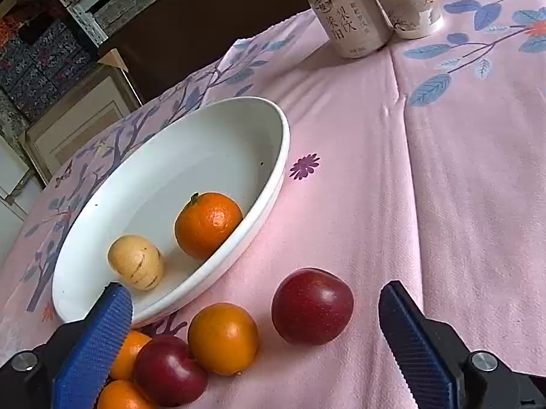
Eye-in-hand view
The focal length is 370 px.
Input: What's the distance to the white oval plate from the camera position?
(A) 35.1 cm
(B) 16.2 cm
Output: A
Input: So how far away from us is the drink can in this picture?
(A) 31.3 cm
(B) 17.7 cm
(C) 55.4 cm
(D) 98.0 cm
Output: A
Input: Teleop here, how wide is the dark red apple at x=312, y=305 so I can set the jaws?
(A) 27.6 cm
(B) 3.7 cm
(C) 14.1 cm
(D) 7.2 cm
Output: B
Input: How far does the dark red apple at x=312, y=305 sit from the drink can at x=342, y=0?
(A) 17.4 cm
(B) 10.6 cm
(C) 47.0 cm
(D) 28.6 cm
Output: D
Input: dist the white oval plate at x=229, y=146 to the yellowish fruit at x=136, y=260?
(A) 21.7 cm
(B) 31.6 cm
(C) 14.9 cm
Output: C
